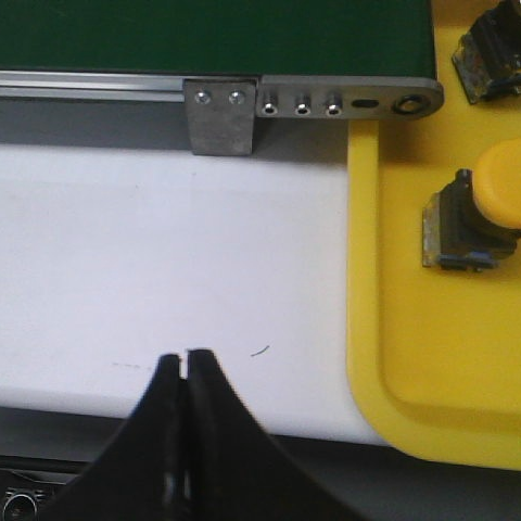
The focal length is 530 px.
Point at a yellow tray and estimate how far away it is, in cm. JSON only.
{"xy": [442, 341], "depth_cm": 26.1}
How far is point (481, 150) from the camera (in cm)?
29.2
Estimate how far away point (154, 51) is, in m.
0.244
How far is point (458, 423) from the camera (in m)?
0.231
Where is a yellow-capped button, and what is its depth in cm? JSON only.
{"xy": [505, 170], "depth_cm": 20.8}
